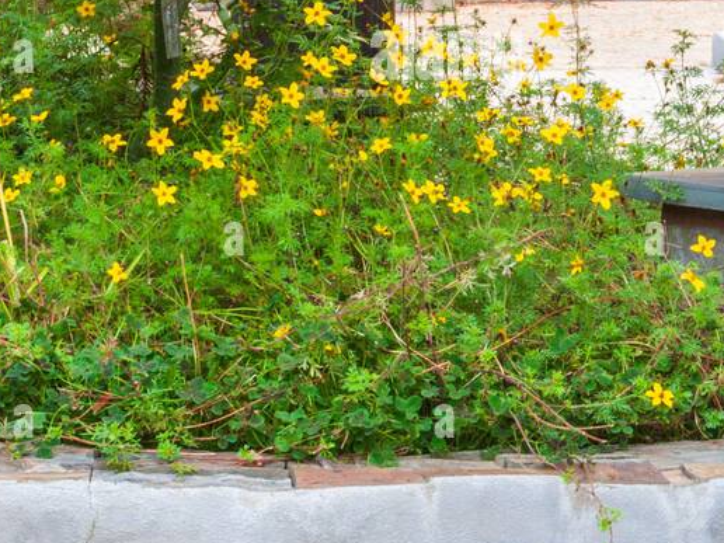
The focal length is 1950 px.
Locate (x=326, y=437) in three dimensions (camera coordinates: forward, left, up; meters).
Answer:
(3.36, 0.06, -0.28)

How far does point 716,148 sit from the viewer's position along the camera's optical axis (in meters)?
5.15

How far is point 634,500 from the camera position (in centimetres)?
321

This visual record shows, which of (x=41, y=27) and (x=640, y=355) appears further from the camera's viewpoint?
(x=41, y=27)

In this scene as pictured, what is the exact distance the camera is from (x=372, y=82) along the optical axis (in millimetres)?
4930

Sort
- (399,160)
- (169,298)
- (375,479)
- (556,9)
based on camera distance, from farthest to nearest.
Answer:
(556,9) > (399,160) > (169,298) > (375,479)

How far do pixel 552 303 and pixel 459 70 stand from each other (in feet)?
5.76

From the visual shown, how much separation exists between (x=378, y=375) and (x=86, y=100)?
5.82ft

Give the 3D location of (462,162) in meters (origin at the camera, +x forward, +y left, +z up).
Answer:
(4.54, -0.23, 0.26)

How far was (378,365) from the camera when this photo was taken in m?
3.53

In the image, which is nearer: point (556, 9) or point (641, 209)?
point (641, 209)

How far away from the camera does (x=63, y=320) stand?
364cm

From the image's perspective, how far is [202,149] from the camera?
4.26m

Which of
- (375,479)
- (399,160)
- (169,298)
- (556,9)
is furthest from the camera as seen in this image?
(556,9)

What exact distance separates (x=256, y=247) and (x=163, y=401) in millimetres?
574

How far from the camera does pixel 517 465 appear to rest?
331 cm

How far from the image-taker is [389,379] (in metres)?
3.48

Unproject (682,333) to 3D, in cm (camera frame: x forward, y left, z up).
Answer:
(360, -59, -11)

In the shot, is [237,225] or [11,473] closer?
[11,473]

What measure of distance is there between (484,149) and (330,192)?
38 cm

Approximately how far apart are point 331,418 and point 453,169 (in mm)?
1238

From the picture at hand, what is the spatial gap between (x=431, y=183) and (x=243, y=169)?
0.53 meters

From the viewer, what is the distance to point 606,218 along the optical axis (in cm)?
428
